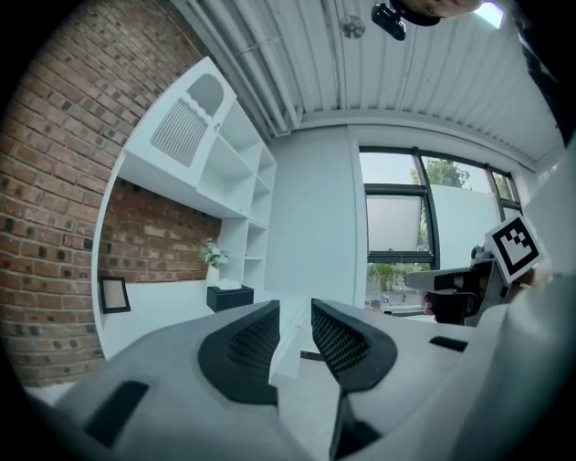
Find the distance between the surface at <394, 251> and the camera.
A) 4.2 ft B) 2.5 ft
A
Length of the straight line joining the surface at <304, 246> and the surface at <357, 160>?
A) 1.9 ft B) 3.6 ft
B
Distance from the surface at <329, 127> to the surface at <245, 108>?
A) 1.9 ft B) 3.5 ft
B
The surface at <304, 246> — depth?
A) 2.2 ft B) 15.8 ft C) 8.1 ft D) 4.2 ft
D
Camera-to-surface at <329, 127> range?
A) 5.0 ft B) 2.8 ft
A
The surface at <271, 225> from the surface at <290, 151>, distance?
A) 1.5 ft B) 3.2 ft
B
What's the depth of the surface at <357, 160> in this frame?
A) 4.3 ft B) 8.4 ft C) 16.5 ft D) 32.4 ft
A
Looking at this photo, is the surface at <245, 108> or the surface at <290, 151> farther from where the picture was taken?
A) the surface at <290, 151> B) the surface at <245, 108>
A
